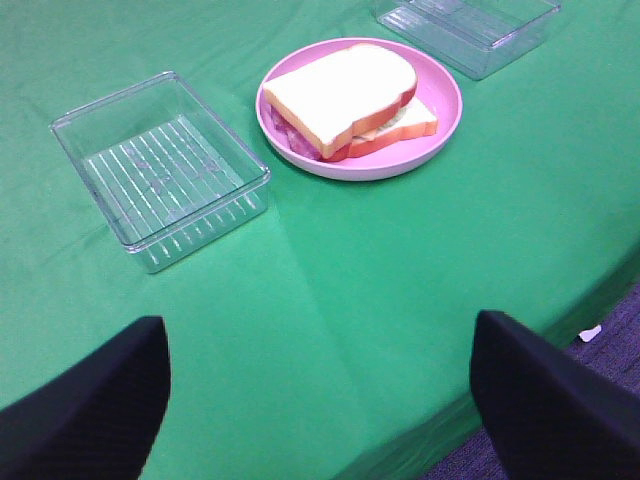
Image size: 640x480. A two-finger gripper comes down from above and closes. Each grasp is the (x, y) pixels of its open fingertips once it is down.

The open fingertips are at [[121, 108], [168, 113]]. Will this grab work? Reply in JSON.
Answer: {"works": false, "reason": "off_balance"}

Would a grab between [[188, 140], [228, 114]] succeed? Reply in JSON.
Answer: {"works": true}

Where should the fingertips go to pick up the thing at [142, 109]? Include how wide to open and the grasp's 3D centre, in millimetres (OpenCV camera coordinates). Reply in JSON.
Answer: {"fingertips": [[195, 151], [246, 131]], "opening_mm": 56, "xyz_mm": [-97, -77, 495]}

